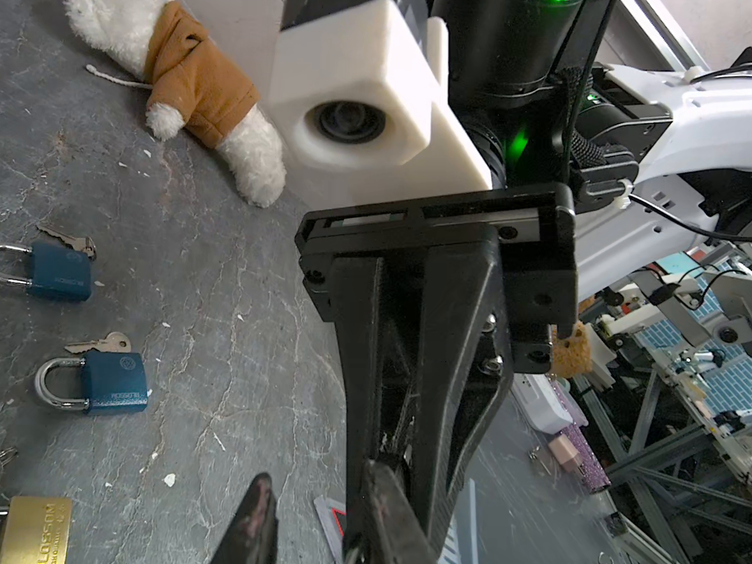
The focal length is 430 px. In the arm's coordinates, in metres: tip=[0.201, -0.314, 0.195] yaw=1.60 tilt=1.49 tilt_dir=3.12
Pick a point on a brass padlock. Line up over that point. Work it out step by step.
Brass padlock: pixel (32, 540)
Spot straight below the gripper: below the image
Error right in the image ~ -0.038 m
Error up in the image ~ 0.051 m
Image right, in the arm's axes = (cos(yaw), sin(yaw)) = (cos(1.60), sin(1.60)) = (-0.029, 1.000)
Image up, in the arm's axes = (-sin(yaw), cos(yaw)) = (-1.000, -0.029)
Move = error right * image right + error up * image up = -0.038 * (-0.029, 1.000) + 0.051 * (-1.000, -0.029) = (-0.050, -0.039) m
Goal = tip + move = (0.201, -0.314) + (-0.050, -0.039) = (0.151, -0.353) m
Length of the move = sqrt((-0.050)**2 + (-0.039)**2) = 0.063 m
Lined up before the move (within 0.02 m)? 0.063 >= 0.02, so no
